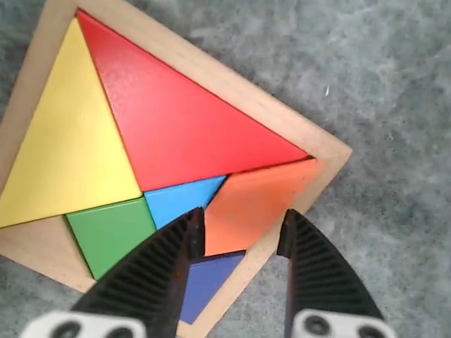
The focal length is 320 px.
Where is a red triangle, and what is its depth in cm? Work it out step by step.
Position in the image: (182, 122)
Edges: (135, 175), (194, 82)
Size in pixels = √((194 - 135)² + (175 - 82)²) = 110 px
Actual size ≈ 4.4 cm
Distance = focal length × actual size / size in pixels = 320 × 4.4 / 110 = 12.8 cm
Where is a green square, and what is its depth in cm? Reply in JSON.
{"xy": [110, 232], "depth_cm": 13.7}
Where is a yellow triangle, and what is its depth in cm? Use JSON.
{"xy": [68, 148], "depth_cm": 12.4}
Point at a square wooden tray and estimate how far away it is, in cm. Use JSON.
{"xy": [327, 152], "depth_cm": 12.2}
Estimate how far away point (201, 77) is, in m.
0.115
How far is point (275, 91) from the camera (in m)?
0.123
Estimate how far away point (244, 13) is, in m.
0.113
